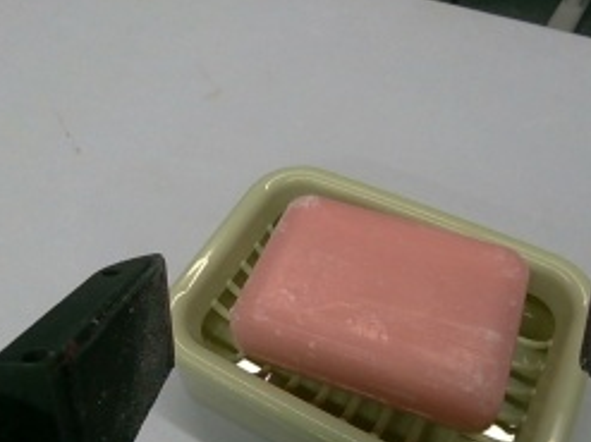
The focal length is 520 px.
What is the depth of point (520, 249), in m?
0.166
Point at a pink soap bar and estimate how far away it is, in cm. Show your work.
Position in the image: (381, 299)
Opposite edges: (256, 263), (512, 348)
Span in the image = sqrt((512 - 256)**2 + (348 - 263)**2) = 270 px
Physical span ~ 7.5 cm
Distance = focal length * physical span / span in the image = 520 * 7.5 / 270 = 14.4 cm
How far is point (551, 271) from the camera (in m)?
0.161
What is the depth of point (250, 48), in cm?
28.4
